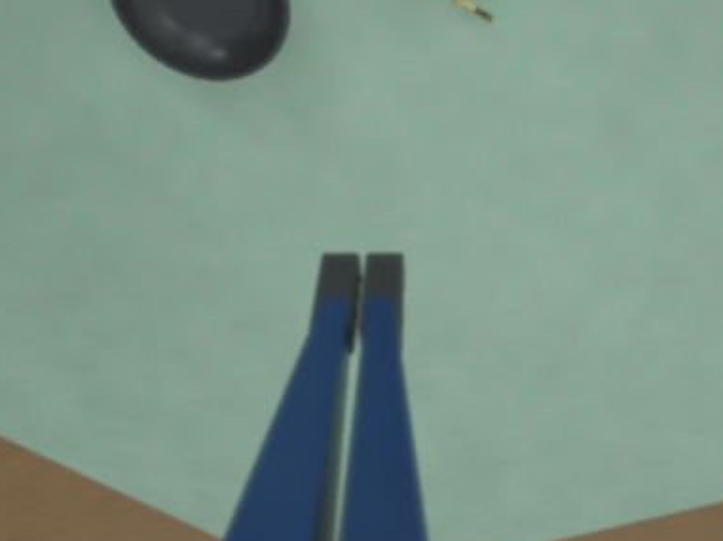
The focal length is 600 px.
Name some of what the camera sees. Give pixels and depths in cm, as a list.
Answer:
- bolt [471, 6]: 28.7 cm

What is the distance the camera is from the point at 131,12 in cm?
29.6

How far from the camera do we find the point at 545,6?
0.287 m

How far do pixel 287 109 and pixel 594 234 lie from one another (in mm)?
220

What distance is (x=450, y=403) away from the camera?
1.844 ft

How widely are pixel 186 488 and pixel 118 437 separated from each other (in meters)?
0.117

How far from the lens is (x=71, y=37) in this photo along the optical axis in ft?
1.077

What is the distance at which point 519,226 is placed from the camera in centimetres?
39.9

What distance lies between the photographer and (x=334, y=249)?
0.430m

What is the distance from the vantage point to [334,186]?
0.388 metres

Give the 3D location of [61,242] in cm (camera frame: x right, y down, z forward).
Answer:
(-21.0, -2.3, 44.8)

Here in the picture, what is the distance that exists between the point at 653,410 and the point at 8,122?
21.81 inches

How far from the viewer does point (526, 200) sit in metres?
0.381

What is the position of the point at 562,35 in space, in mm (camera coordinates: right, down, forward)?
(107, -124, 297)
